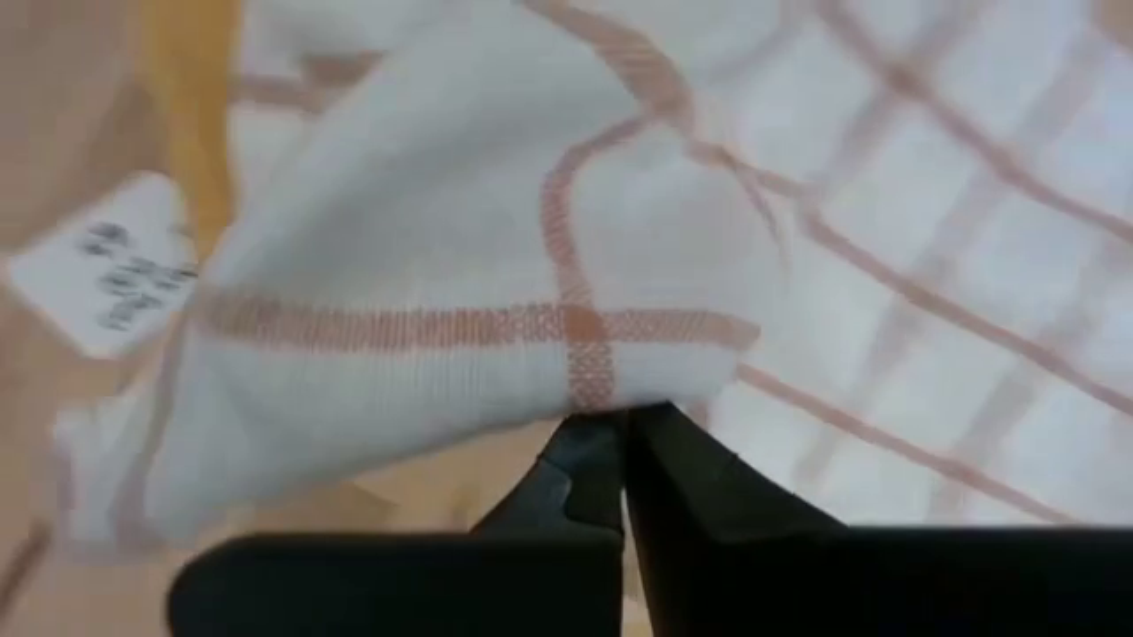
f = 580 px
how far away is the white tag from the camera in this shot
163 mm
need width of the white tag
45 mm
